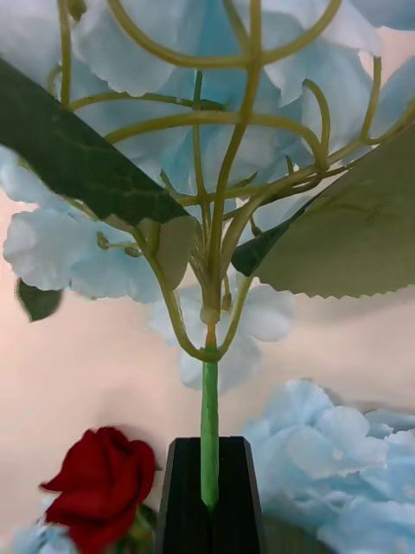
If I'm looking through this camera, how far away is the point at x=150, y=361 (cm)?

Its depth is about 27.8cm.

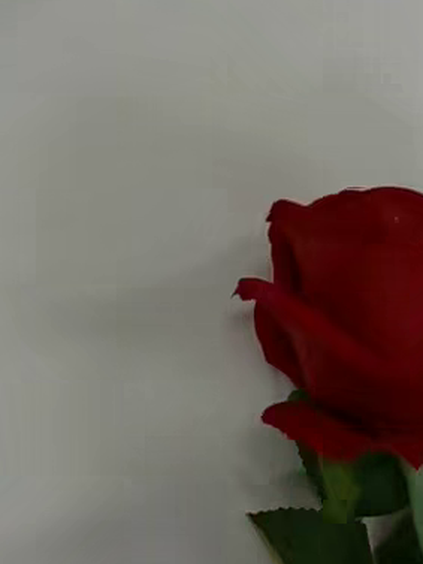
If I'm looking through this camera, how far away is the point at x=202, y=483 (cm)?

Its depth is about 18.5cm.

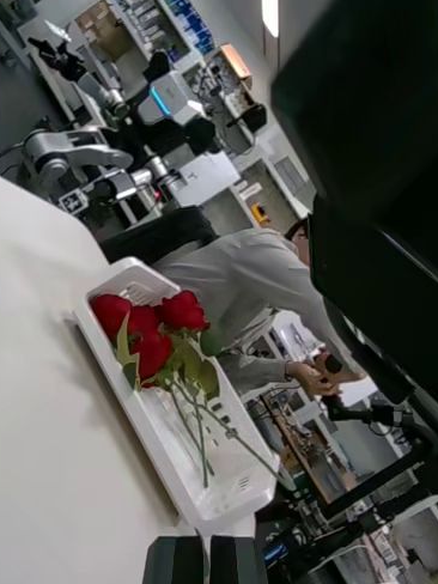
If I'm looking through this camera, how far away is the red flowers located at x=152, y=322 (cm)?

Its depth is about 74.9cm.

